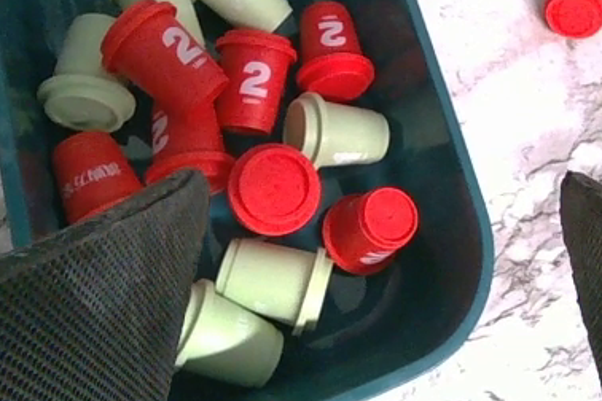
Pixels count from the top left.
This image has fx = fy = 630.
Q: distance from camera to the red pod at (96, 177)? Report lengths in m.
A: 0.234
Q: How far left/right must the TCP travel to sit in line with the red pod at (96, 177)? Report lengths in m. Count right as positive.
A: -0.104
